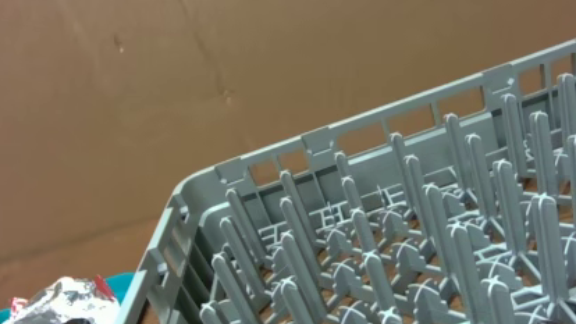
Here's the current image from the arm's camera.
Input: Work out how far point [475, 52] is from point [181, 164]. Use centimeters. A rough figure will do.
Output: 42 cm
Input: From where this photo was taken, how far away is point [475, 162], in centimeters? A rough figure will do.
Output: 38 cm
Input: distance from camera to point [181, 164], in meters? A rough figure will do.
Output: 0.64 m
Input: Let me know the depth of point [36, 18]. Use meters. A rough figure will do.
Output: 0.58 m
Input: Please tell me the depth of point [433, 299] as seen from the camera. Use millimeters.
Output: 294 mm
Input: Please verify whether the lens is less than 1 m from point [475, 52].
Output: yep
